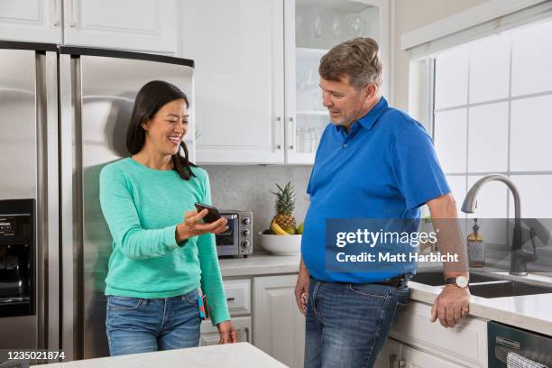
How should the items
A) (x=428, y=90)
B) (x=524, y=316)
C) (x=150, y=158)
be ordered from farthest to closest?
1. (x=428, y=90)
2. (x=150, y=158)
3. (x=524, y=316)

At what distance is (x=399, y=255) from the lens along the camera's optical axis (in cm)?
176

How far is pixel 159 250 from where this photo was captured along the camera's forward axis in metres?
1.61

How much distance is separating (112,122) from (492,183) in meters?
1.72

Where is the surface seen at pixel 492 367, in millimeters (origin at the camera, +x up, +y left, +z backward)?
(-508, -601, -1627)

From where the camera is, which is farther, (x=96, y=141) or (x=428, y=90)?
(x=428, y=90)

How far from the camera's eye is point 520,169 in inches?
101

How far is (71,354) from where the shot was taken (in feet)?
6.91

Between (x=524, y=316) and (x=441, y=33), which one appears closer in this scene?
(x=524, y=316)

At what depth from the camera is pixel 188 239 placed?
5.54 feet

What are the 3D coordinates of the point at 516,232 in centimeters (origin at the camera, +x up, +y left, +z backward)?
(-18, -88, -215)

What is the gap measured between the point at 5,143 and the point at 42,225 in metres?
0.31

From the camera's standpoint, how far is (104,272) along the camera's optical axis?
2146mm

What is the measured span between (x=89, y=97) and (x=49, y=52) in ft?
0.67

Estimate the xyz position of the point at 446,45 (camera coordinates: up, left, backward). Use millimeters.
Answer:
(666, -818, -2826)

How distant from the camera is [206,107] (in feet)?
9.36

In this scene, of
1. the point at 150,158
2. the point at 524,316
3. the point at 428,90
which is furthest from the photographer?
the point at 428,90

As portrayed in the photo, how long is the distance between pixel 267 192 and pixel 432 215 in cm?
180

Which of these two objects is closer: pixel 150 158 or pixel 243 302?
pixel 150 158

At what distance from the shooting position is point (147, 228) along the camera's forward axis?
1731 millimetres

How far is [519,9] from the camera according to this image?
2.38m

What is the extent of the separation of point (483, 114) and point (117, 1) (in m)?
1.75

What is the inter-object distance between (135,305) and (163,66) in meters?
1.00
